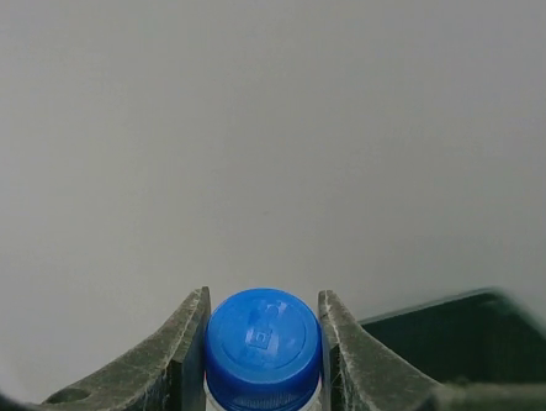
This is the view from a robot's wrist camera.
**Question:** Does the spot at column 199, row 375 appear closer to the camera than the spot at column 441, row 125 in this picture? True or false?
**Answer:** true

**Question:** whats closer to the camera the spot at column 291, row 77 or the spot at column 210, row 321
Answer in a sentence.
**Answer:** The spot at column 210, row 321 sits closer.

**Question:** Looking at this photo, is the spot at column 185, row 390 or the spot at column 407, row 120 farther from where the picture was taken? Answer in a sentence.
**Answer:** The spot at column 407, row 120 is further away.

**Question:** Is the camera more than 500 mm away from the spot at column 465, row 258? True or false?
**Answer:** true

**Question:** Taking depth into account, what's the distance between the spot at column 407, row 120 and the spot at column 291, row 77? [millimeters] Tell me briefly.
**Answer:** Approximately 141 mm.

